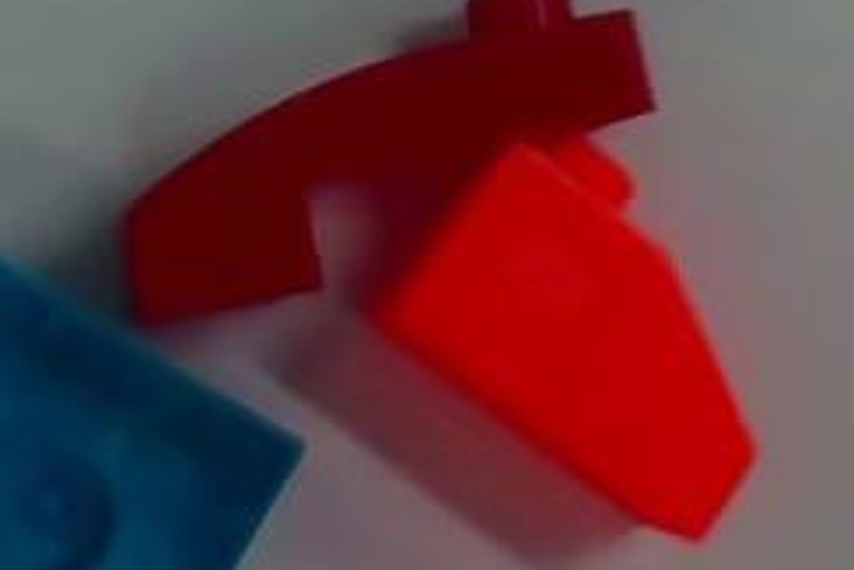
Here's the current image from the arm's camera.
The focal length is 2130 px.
the red block at <537, 305> depth from viewpoint ... 18 cm
width across the red block at <537, 305> ... 2 cm
the red block at <537, 305> real-world length ... 3 cm
